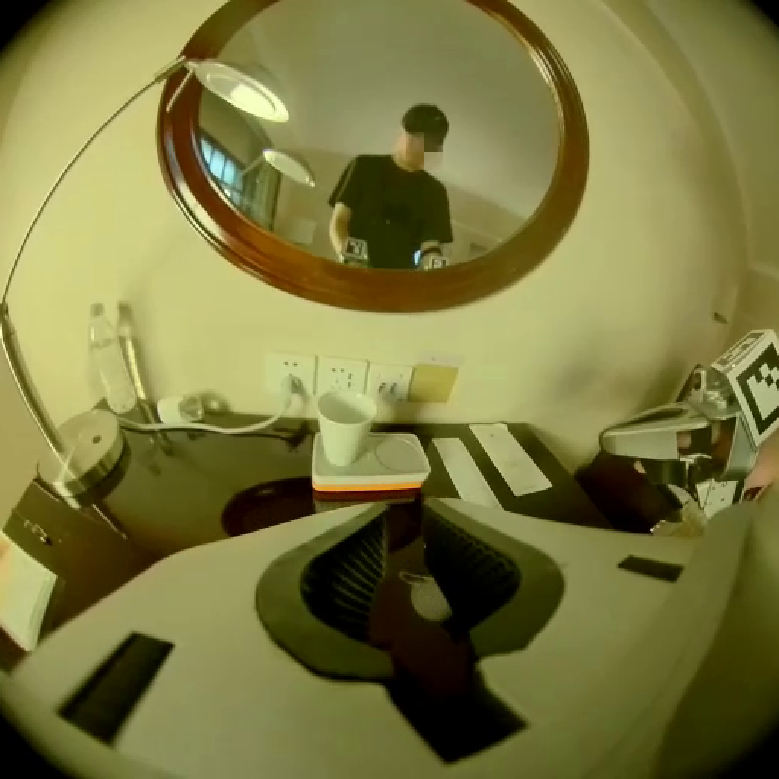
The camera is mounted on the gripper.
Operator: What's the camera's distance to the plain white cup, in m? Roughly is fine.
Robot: 0.35
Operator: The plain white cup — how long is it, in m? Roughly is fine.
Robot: 0.11
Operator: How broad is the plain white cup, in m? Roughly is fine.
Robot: 0.06
